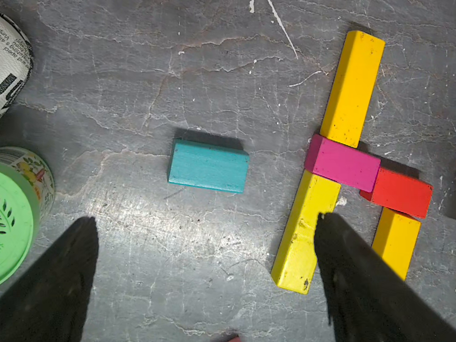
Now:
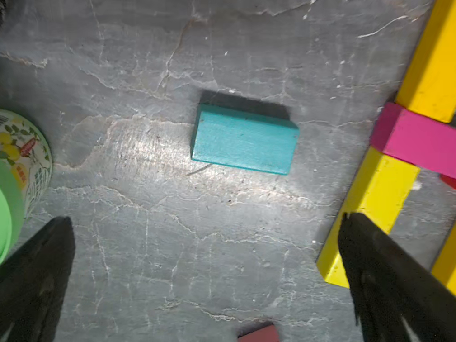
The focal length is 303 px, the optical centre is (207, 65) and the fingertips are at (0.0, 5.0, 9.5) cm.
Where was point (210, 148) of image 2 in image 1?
[183, 172]
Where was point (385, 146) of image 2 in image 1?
[313, 167]
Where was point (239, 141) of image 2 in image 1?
[205, 166]
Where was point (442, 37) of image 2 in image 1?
[344, 86]
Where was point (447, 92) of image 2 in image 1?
[352, 125]
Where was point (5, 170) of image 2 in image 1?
[29, 188]
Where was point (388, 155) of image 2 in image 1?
[316, 174]
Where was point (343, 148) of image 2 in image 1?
[285, 172]
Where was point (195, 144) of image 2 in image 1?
[170, 171]
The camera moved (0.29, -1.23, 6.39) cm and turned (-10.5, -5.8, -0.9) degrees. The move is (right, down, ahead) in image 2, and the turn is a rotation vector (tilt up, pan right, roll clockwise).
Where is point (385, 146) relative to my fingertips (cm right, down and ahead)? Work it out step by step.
In image 1: (313, 167)
Lens distortion: small
Without the rotation = (313, 167) rotated by (10.5, 5.8, 0.9) degrees = (342, 113)
Disparity in x = 342 - 385 = -43 px
Pixels from centre = 342 - 207 = 135 px
Depth = (focal length * move right - pixels from centre * move ahead) / disparity = (303 * 0.29 - 135 * 6.39) / (-43) = (87.87 - 862.65) / (-43) = -774.78 / (-43) = 18.0 cm
Right of the camera: about 10.6 cm
Down from the camera: about 4.5 cm
Offset = (right, down, depth) - fingertips = (10.6, 4.5, 18.0) - (0.0, 5.0, 9.5) = (10.6, -0.5, 8.5) cm
If I closed now, would that point be between the fingertips? no
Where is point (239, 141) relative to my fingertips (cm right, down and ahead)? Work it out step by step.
In image 1: (205, 166)
Lens distortion: small, but non-square pixels can throw off triangulation
Depth by eye: about 17.6 cm
Right of the camera: about 1.9 cm
Down from the camera: about 4.2 cm
Offset = (right, down, depth) - fingertips = (1.9, 4.2, 17.6) - (0.0, 5.0, 9.5) = (1.9, -0.8, 8.1) cm
If I closed now, would that point be between the fingertips? no
